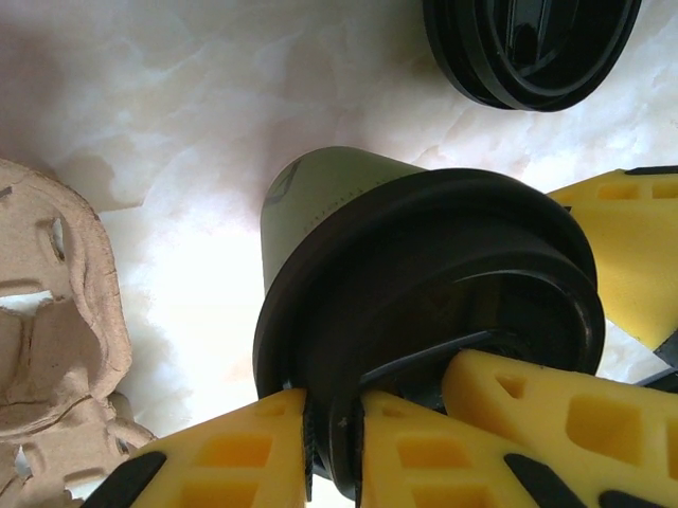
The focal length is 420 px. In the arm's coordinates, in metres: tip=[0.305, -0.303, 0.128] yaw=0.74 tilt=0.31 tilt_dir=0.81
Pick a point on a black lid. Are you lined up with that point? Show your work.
Black lid: at (533, 55)
Where the gripper would land: (335, 409)
Offset right in the image ≈ 0.107 m
Offset up in the image ≈ 0.074 m
Image right, in the arm's axes = (cos(yaw), sin(yaw)) = (cos(0.74), sin(0.74)) = (0.738, 0.674)
Image up, in the arm's axes = (-sin(yaw), cos(yaw)) = (-0.674, 0.738)
Move = offset right · image right + offset up · image up = 0.107 · (0.738, 0.674) + 0.074 · (-0.674, 0.738) = (0.029, 0.127) m
New position = tip + move = (0.305, -0.303) + (0.029, 0.127) = (0.334, -0.176) m
Length of the move = √(0.029² + 0.127²) = 0.130 m
Lined up (within 0.02 m)? 0.130 ≥ 0.02, so no
